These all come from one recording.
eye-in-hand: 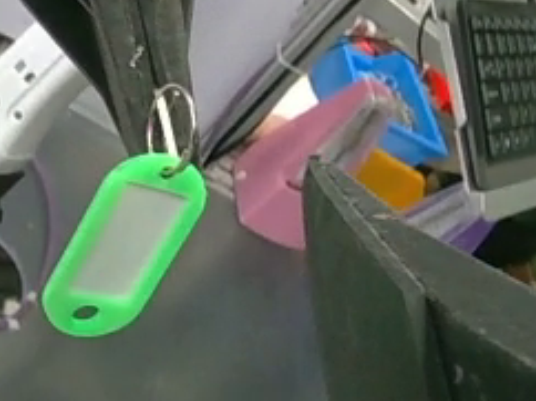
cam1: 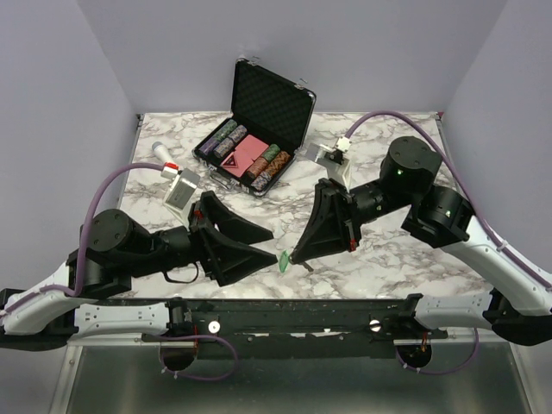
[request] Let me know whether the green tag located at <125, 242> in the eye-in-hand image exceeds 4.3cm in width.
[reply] Nope
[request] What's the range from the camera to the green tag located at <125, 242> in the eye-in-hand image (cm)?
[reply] Around 17.2cm
